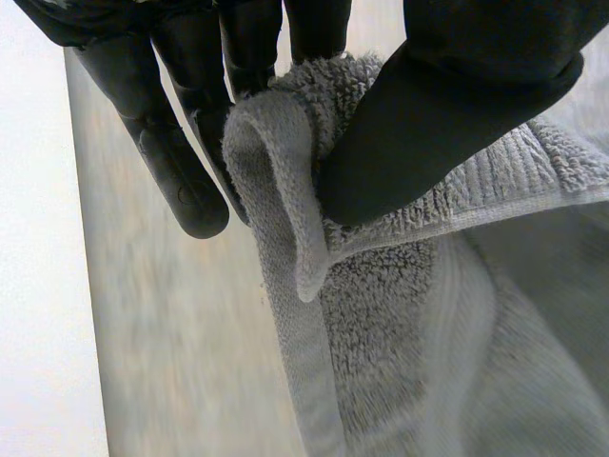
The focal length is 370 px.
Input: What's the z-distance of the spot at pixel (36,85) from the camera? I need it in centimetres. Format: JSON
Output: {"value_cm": 52.5}
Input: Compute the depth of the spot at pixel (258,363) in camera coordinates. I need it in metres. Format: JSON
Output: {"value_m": 0.551}
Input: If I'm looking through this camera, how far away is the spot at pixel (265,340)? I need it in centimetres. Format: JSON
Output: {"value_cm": 55.4}
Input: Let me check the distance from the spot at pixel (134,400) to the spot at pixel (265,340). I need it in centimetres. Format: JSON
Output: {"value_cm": 20.8}
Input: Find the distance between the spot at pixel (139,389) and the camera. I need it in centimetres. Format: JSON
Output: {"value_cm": 54.0}
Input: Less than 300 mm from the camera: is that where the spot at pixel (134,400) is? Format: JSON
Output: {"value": false}
